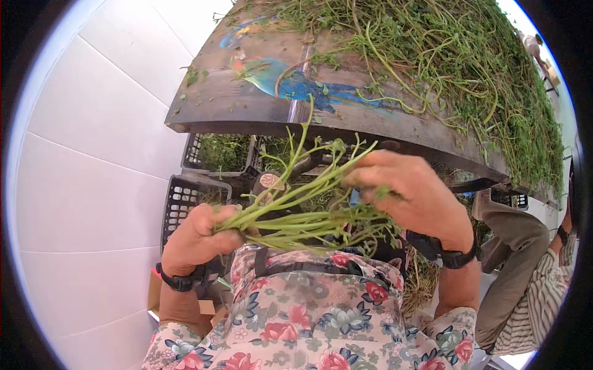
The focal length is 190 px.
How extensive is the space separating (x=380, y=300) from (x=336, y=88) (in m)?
0.307

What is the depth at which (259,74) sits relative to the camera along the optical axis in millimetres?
250

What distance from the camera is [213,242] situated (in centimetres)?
18.0

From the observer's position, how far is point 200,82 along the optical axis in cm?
26.5

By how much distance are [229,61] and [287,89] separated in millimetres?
140

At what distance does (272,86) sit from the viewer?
0.791ft

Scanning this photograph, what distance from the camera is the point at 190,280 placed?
219mm

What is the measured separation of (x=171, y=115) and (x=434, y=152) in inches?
47.25

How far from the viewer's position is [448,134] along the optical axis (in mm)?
204

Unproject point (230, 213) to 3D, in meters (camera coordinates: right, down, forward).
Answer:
(-0.063, 0.022, 0.177)

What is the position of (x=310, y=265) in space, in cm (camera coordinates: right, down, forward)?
(2.4, 12.5, 29.9)

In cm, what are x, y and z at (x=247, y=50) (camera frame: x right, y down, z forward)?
(-8.6, -25.0, 26.2)

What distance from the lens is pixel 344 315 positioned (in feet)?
0.637

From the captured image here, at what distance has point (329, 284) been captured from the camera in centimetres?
25.0

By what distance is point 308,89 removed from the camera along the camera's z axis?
0.771 feet

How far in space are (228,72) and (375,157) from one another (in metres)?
0.266

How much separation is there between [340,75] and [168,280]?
38.0 centimetres
